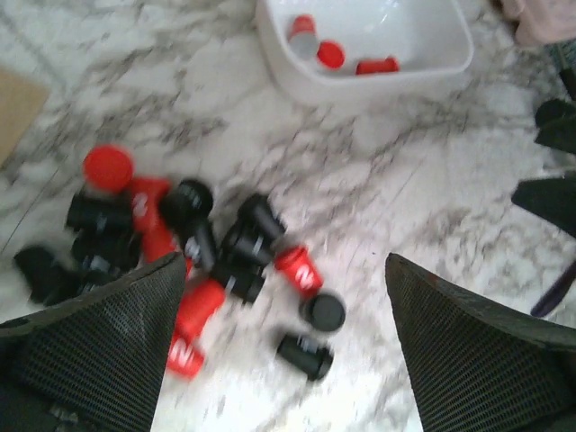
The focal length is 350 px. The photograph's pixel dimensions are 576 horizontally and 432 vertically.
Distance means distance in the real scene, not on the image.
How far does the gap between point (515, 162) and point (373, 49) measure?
0.812 ft

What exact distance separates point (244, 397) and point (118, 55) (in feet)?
1.108

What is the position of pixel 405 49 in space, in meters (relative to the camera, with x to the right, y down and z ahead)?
(0.155, -0.221, 0.460)

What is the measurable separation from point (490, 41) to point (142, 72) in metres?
0.500

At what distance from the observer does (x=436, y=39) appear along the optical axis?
444mm

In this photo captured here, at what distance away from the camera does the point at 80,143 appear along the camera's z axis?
30.7 centimetres

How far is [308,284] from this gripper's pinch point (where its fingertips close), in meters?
0.173

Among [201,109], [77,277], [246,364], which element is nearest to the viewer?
[77,277]

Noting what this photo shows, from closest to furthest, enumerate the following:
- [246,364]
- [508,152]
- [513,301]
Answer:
[246,364] → [513,301] → [508,152]

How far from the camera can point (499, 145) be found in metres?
0.477

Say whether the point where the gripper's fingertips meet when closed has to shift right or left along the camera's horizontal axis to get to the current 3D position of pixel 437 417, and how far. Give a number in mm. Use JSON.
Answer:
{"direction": "right", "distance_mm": 48}

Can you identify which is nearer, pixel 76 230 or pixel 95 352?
pixel 95 352

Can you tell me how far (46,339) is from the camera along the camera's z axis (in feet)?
0.218

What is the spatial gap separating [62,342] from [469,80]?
55.8 centimetres

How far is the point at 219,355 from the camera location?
0.988ft

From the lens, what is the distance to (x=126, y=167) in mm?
276

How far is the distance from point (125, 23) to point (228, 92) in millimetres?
120

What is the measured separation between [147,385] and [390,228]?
321 mm

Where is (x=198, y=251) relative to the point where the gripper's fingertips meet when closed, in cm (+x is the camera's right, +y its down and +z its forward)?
(-6.7, 1.0, 14.2)

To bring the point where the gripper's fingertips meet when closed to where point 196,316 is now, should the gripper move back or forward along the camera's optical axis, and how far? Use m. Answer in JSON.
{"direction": "forward", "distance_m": 0.125}

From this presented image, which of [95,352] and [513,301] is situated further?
[513,301]

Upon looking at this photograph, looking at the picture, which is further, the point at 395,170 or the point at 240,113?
the point at 395,170

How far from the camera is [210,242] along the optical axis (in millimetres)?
296

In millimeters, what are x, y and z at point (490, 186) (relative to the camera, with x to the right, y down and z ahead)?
(262, -40, 452)

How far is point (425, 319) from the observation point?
0.105 metres

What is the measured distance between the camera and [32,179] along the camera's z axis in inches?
11.37

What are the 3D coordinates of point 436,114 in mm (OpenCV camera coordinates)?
(191, -132, 452)
